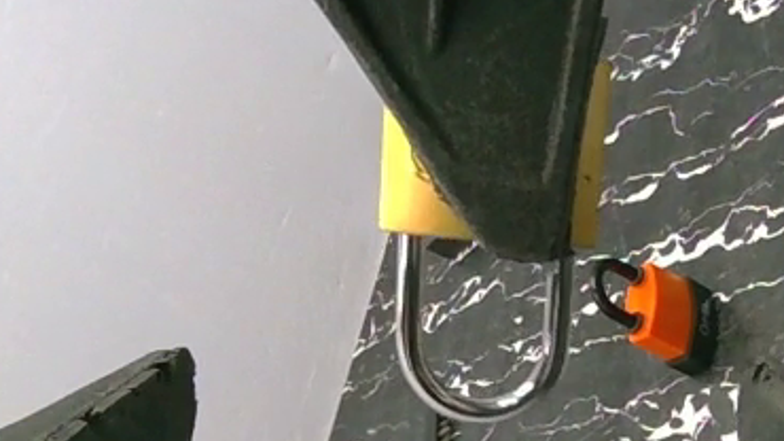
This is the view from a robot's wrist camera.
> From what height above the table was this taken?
~30.5 cm
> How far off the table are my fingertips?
~23.4 cm
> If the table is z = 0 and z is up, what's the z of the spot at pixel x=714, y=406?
~0.0 cm
